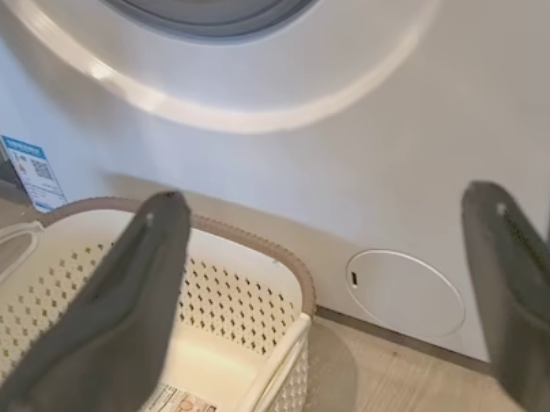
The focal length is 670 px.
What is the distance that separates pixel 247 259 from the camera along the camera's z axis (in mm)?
585

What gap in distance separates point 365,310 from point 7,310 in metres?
0.315

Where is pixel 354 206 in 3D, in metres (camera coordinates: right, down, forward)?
(0.063, 0.000, 0.532)

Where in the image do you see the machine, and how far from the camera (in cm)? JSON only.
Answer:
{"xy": [440, 44], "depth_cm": 39.2}

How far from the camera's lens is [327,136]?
49.3cm

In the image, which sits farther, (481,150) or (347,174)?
(347,174)

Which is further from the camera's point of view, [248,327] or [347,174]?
[248,327]

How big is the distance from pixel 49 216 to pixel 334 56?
1.047ft

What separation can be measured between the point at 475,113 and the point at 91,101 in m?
0.360

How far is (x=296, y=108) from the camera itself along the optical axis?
0.506 meters

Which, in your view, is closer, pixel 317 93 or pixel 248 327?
pixel 317 93

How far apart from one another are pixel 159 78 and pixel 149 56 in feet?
0.068

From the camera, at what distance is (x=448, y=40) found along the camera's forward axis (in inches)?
15.22

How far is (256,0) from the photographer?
1.525ft

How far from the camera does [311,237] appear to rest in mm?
587

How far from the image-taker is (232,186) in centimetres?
59.6

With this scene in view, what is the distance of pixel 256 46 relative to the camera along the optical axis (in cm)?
49.4

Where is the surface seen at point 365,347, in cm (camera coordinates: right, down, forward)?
(8.6, 13.3, 64.6)
